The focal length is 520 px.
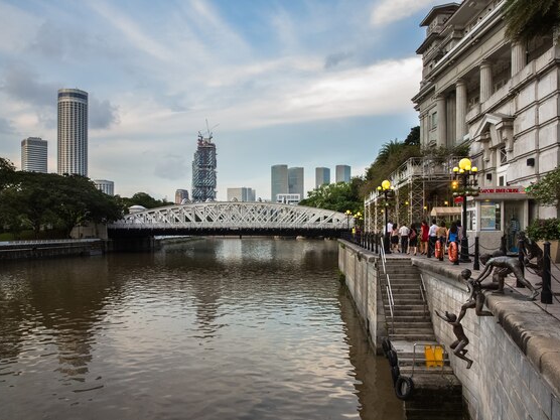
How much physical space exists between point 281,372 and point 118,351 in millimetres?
6674

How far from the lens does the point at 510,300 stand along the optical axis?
9.44 meters

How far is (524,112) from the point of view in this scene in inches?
1026

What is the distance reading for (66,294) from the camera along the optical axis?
33.9 m

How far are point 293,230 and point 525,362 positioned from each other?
68.4m

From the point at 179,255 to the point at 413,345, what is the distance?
216ft

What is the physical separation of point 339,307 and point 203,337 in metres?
9.19

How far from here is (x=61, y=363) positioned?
1797cm

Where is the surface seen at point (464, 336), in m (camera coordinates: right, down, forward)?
(3.89, 2.67, 10.87)

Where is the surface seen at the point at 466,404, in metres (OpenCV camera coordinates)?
(4.46, 4.64, 12.34)

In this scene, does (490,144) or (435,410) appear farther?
(490,144)

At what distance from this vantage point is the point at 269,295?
33.3m

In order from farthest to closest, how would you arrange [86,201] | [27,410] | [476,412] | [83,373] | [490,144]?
[86,201] > [490,144] > [83,373] > [27,410] > [476,412]

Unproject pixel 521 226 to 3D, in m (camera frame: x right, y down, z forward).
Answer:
(10.82, 0.72, 23.11)

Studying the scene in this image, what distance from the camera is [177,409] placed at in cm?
1375

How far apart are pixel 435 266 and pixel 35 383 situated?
12.7 meters

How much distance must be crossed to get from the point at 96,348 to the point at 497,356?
15.4m

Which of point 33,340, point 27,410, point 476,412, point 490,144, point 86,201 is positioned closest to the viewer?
point 476,412

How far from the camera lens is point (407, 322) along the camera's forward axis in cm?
1687

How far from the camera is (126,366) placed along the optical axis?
57.5 ft

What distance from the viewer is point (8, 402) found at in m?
14.3

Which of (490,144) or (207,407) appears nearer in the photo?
(207,407)

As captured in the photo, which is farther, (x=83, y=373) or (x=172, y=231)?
(x=172, y=231)
